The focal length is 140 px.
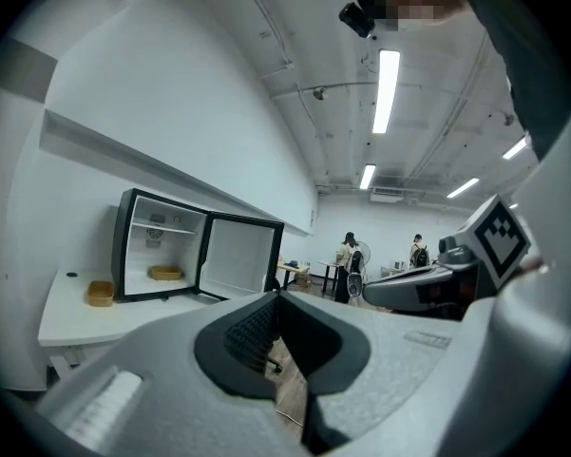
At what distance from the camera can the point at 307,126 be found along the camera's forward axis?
7.269 feet

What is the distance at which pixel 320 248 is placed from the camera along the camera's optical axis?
4.996 m

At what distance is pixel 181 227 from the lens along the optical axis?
796 millimetres

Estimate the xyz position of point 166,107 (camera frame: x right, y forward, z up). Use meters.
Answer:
(-0.727, 0.544, 0.734)

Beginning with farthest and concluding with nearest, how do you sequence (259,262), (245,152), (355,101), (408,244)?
1. (408,244)
2. (355,101)
3. (245,152)
4. (259,262)

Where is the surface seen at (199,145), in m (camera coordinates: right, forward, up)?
(-0.623, 0.853, 0.600)

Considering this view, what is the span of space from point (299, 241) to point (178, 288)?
3.319 meters

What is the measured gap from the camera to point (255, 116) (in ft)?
4.490

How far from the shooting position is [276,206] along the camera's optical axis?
7.169 feet

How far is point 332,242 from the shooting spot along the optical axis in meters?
4.914

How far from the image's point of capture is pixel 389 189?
391.5 centimetres

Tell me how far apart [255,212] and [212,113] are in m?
1.245

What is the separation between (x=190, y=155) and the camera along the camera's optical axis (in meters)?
0.803

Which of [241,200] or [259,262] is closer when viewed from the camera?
[259,262]

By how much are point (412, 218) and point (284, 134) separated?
16.872ft

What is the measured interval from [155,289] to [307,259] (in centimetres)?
457.5

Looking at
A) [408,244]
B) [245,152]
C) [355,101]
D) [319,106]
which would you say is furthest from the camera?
[408,244]

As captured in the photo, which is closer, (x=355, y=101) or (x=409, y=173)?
(x=355, y=101)

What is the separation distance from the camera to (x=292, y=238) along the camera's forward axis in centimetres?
327.0

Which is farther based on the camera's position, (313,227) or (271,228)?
(313,227)

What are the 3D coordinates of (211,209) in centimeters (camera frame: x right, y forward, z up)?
(-69.1, 123.5, 17.4)

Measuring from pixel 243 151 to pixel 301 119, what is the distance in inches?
58.51

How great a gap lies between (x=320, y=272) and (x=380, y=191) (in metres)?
3.357
